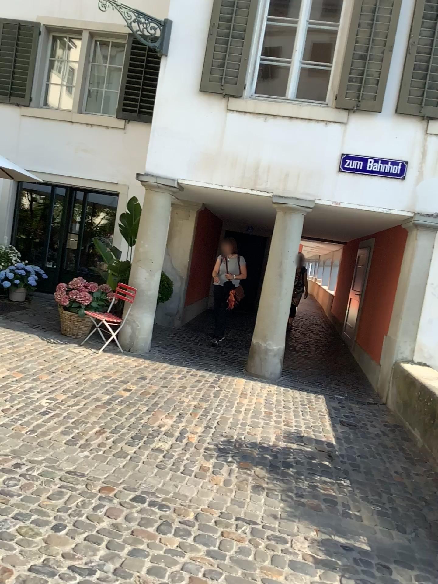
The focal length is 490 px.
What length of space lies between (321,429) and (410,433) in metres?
0.98

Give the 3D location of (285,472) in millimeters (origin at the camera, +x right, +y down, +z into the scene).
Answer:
(471, 1314, 3508)

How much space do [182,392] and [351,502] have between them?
213 cm

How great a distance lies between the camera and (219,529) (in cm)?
261

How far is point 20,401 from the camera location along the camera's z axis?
3904 millimetres

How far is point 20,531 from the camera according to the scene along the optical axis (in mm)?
2283

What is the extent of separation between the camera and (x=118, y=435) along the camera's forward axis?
357 cm

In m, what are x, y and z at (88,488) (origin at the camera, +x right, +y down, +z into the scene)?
(-0.75, 1.13, 2.76)

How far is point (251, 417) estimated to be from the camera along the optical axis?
4539 mm

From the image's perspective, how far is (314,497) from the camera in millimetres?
3215

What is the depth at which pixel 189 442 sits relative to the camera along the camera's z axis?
3.72 m

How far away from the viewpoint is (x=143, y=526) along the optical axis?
8.19 feet

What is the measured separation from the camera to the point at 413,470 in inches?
158

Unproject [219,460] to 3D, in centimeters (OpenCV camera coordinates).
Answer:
(-1, 123, 350)

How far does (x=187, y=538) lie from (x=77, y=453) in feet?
3.44
